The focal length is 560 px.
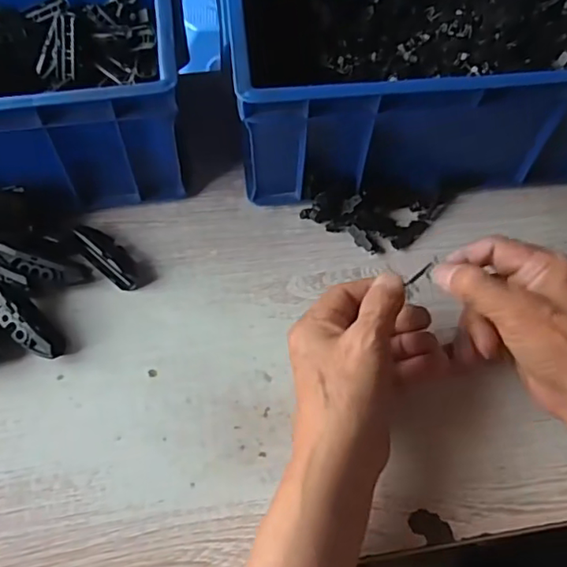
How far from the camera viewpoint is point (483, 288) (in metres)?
0.348

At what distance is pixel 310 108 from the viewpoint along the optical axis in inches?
15.15

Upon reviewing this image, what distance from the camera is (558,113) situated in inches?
16.40

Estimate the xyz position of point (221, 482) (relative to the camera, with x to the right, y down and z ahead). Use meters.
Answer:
(-0.041, 0.128, 0.368)

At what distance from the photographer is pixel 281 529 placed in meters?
0.296

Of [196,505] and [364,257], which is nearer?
[196,505]

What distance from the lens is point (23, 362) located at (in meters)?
0.402

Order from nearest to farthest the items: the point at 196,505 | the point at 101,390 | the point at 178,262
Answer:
the point at 196,505 < the point at 101,390 < the point at 178,262

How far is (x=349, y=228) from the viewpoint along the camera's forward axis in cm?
46.6

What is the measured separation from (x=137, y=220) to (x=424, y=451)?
290mm

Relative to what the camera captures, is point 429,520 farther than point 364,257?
No

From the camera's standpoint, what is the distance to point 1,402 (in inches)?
15.35

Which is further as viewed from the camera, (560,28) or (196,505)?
(560,28)

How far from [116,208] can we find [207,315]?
0.429 ft

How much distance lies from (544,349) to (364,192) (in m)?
0.190

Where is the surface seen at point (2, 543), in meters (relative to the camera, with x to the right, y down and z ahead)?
(-0.172, 0.159, 0.346)

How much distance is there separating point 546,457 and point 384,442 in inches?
4.95

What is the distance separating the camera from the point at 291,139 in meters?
0.420

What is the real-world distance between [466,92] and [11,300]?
1.153 ft

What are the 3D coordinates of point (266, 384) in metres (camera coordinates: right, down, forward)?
(-0.012, 0.072, 0.403)

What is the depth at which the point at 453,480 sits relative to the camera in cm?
37.2

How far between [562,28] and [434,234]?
0.210 metres

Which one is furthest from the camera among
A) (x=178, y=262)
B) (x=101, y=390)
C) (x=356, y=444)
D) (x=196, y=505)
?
(x=178, y=262)
